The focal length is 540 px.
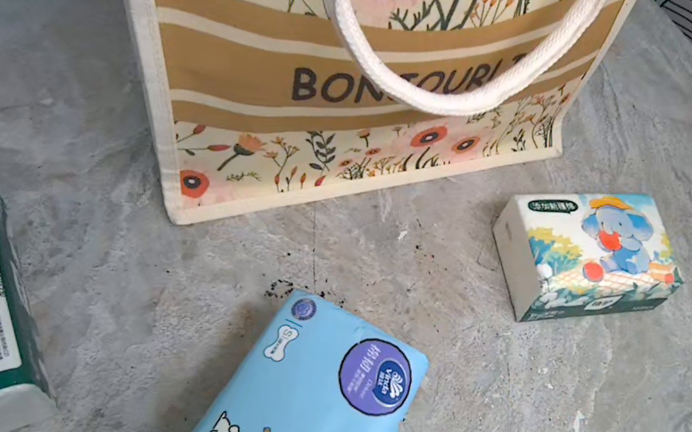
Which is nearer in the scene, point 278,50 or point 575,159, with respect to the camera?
point 278,50

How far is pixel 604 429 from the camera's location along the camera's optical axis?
38.3 centimetres

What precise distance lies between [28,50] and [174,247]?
0.20 metres

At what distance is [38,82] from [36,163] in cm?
7.3

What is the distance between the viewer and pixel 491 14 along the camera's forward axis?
0.34m

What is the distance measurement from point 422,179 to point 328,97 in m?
0.15

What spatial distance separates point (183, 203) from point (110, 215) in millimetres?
50

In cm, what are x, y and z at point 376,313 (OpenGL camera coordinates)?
(2.6, -7.2, -41.9)

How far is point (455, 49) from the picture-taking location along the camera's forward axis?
0.35m

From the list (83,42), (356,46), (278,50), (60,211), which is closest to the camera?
(356,46)

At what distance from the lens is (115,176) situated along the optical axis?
45.9 cm

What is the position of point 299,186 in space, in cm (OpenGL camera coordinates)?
(-3.2, 2.0, -45.9)

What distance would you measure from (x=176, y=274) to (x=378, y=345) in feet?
0.53

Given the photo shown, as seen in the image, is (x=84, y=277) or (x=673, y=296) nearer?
(x=84, y=277)

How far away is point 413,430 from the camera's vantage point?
374mm

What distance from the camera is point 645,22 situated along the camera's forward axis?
68.4cm

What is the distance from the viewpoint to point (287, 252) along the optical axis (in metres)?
0.44

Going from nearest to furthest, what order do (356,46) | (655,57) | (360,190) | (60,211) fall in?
(356,46) → (60,211) → (360,190) → (655,57)

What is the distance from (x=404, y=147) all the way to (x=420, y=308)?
12.4 cm

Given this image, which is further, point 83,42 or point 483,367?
point 83,42

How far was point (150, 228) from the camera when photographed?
0.44 meters

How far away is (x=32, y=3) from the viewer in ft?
1.77

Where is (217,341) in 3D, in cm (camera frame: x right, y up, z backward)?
(-8.4, -8.4, -39.9)
